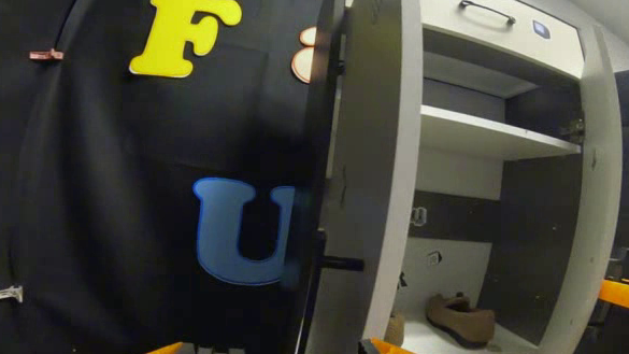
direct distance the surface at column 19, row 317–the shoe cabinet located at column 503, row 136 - 119.3 centimeters
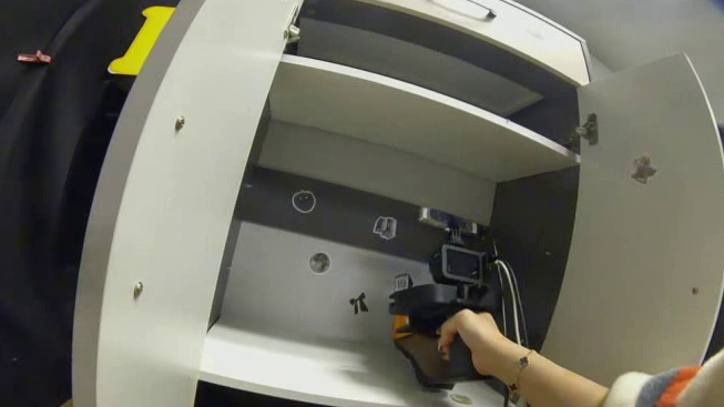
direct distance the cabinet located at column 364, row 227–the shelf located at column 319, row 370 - 31.7 centimeters
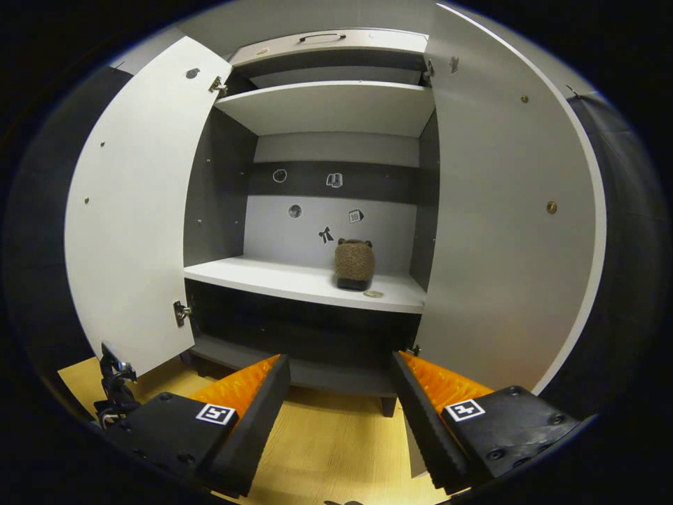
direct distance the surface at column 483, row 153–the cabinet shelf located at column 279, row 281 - 40.2 centimeters
